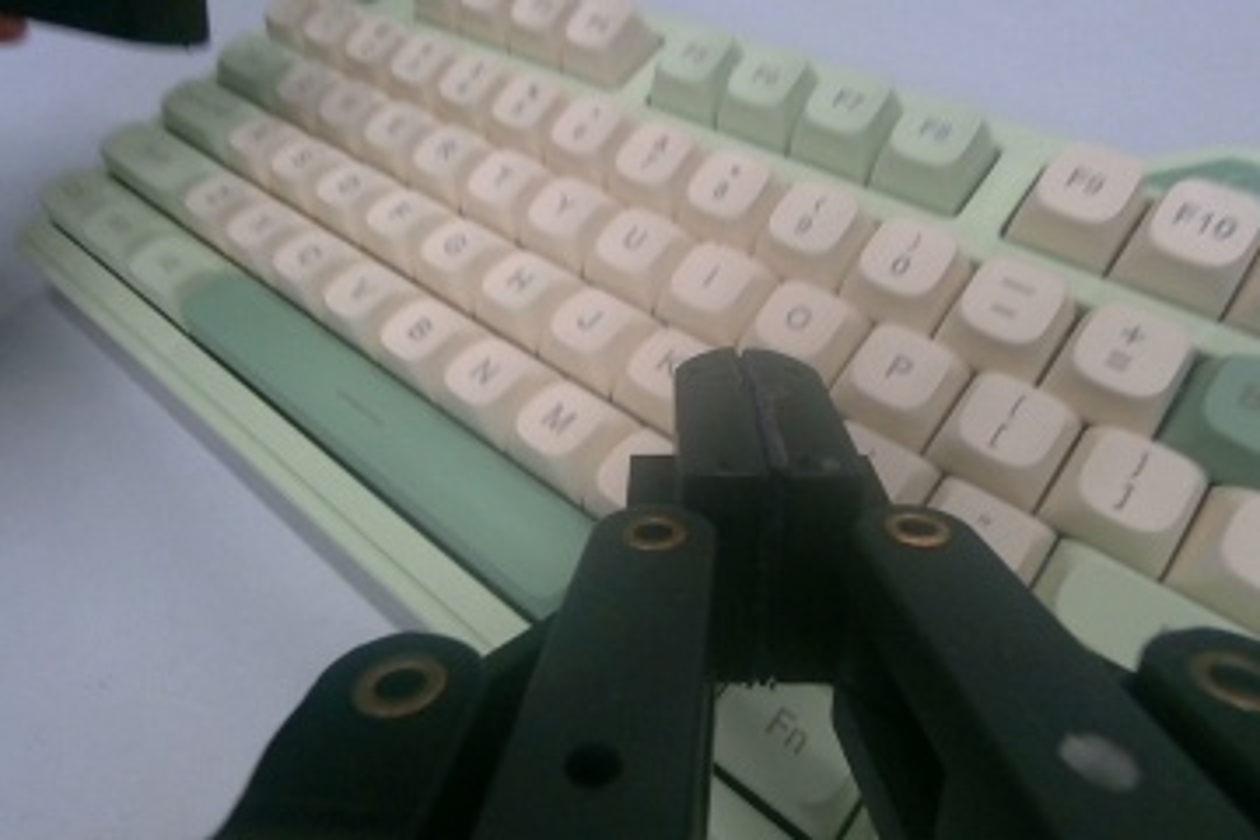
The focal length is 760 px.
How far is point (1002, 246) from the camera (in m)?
0.131
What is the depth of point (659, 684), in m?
0.054
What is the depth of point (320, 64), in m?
0.191
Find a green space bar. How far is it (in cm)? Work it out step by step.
Location: (470, 498)
Endpoints: (356, 474), (416, 392)
Apparent size = √((416 - 356)² + (474 - 392)²) = 102 px
Actual size ≈ 1.8 cm
Depth = focal length · actual size / apparent size = 760 · 1.8 / 102 = 13.4 cm
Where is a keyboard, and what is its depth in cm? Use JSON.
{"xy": [470, 201], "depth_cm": 15.9}
